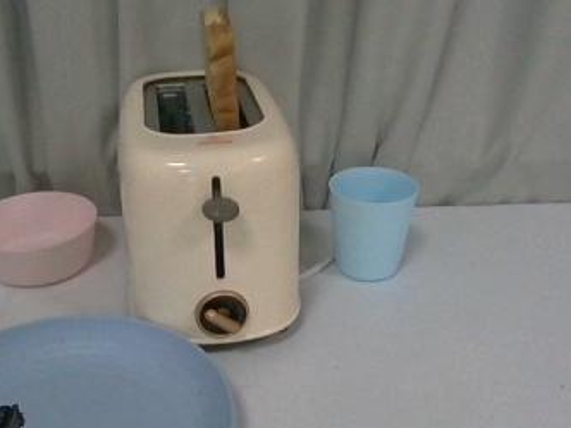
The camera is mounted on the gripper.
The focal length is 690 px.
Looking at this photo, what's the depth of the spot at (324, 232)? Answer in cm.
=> 69.9cm
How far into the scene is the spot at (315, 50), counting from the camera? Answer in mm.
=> 643mm
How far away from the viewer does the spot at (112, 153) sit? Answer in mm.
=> 668mm
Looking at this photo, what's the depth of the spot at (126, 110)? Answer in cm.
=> 53.9cm
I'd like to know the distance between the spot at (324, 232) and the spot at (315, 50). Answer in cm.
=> 17.8cm
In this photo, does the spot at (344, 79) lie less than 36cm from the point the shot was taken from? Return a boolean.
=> false
